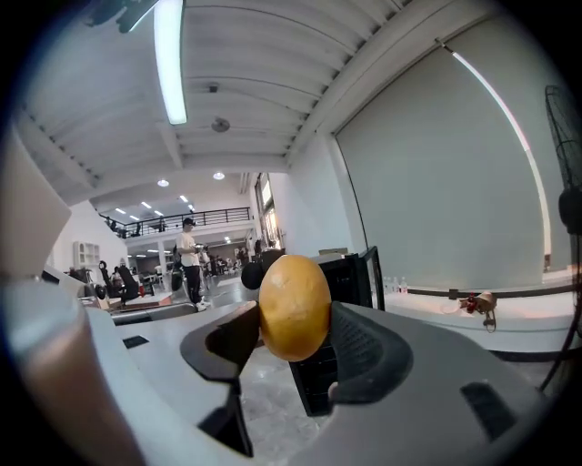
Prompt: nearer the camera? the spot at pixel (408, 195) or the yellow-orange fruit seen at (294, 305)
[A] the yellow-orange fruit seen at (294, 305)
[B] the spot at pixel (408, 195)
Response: [A]

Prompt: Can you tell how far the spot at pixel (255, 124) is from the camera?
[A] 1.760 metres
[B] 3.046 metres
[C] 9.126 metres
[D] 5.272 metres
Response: [A]

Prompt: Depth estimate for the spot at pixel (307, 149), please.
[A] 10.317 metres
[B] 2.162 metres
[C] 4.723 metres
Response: [B]

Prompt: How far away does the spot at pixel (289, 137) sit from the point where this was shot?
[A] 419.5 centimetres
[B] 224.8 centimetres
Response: [B]

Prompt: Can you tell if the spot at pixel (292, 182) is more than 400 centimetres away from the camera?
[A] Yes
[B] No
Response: [B]

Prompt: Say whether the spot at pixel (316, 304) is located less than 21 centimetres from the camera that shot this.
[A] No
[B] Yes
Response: [B]

